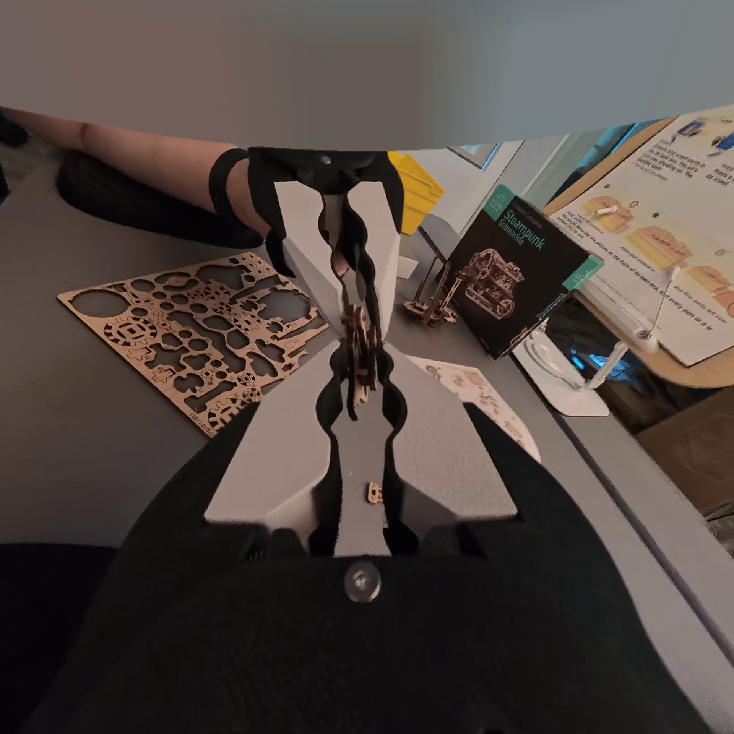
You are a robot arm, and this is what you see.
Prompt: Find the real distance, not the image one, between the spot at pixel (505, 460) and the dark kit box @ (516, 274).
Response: Looks like 412 mm.

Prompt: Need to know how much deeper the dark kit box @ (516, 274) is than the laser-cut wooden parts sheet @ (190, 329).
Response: I'd say 175 mm.

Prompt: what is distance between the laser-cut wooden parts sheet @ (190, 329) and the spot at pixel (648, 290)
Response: Best guess: 493 mm.

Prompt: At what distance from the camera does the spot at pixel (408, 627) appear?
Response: The spot at pixel (408, 627) sits about 45 mm away.

